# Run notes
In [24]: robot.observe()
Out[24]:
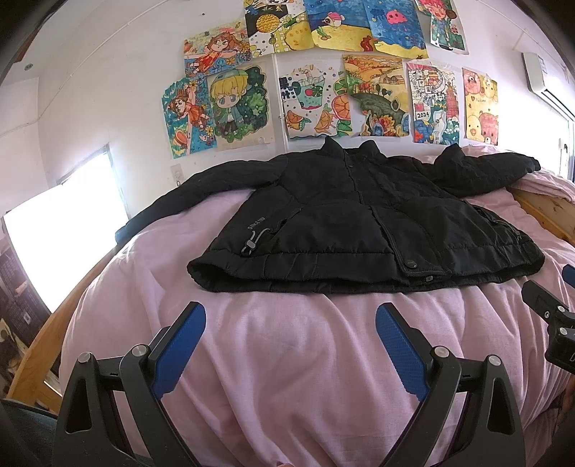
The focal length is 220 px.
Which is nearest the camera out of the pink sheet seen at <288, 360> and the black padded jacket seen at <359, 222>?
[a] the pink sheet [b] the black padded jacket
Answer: a
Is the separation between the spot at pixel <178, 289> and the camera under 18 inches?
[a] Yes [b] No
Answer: a
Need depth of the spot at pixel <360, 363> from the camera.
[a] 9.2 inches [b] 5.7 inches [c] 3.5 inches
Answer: b
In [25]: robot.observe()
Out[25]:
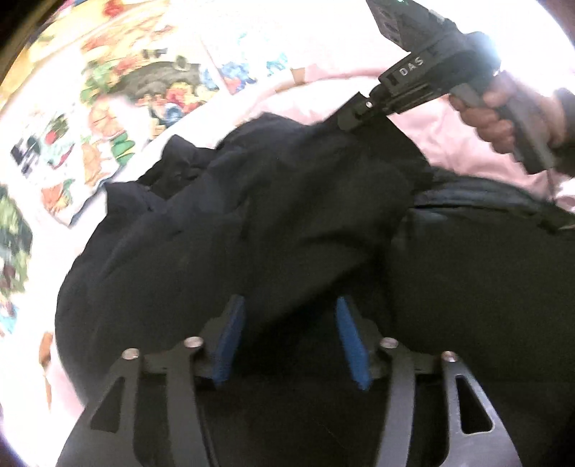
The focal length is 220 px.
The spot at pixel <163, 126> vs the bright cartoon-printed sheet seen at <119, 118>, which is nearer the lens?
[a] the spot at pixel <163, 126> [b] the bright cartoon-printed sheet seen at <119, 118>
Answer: b
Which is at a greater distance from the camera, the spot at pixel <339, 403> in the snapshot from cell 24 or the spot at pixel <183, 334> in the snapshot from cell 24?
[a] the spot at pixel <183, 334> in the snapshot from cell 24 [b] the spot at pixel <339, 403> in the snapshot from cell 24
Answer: b
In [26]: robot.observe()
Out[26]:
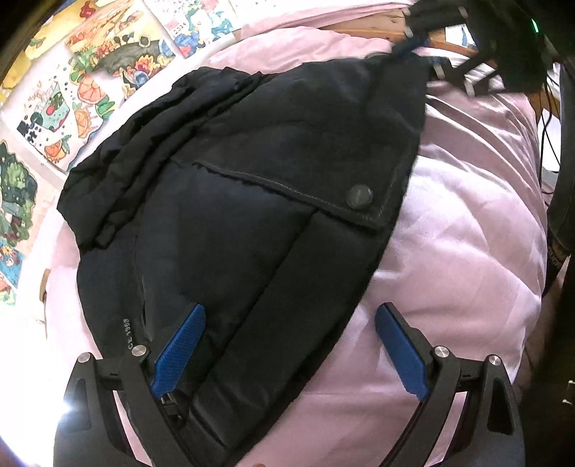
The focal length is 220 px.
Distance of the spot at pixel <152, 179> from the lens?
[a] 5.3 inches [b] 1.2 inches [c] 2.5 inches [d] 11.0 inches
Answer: d
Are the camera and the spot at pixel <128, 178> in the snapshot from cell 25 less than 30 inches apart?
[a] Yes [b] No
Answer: a
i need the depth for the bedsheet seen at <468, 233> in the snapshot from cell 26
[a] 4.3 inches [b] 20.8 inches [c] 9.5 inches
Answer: a
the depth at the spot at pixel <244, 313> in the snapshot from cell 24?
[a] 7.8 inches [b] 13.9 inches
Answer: a
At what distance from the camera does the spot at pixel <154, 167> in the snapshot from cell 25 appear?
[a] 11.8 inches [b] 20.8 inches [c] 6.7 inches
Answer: a
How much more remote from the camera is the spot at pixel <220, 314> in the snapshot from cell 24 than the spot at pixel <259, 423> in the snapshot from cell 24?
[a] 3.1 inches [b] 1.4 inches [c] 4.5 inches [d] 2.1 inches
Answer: a
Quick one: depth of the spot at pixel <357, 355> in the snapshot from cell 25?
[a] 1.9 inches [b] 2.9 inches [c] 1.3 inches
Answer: b
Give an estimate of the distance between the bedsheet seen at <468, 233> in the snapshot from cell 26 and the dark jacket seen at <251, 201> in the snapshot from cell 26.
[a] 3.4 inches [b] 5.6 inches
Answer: b
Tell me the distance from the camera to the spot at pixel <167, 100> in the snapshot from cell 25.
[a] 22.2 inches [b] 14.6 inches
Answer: b
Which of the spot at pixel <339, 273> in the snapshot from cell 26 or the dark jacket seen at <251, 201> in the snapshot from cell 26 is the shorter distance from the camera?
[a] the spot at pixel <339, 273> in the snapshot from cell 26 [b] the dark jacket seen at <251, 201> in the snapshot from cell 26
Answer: a
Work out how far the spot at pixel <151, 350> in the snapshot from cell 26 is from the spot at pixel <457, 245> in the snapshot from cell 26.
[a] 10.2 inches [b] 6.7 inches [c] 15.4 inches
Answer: b
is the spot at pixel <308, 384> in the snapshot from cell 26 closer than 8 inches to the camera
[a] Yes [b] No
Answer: a
